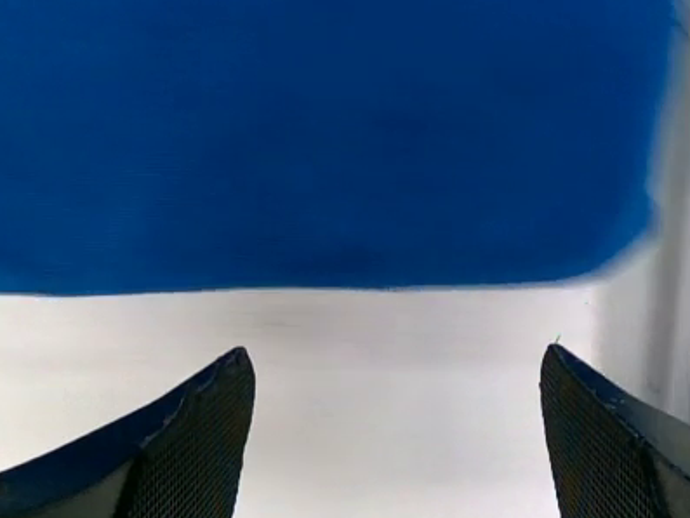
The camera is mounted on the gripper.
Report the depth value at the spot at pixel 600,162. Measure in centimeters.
around 18.6 cm
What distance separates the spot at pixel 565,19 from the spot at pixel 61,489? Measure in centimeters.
around 15.7 cm
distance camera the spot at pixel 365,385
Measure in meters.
around 0.235 m
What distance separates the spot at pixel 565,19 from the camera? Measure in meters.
around 0.173 m
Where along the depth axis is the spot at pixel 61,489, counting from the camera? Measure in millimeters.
around 78 mm
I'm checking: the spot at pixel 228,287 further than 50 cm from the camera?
no
